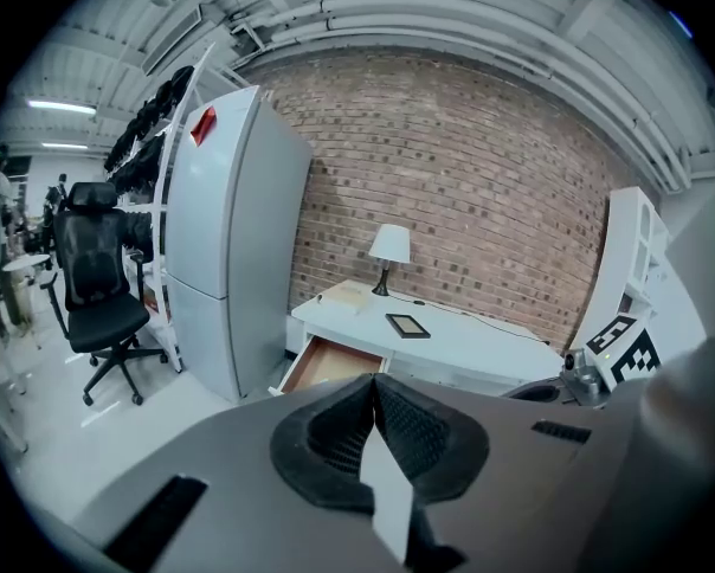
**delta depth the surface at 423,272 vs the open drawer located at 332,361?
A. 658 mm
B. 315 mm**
B

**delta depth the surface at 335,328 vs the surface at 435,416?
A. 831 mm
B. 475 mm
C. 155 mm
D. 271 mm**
B

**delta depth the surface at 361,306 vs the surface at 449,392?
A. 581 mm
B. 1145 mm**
A

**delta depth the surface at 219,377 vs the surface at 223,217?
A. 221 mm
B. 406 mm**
A

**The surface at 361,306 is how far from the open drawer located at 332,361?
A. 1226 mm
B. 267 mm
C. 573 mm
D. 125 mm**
B

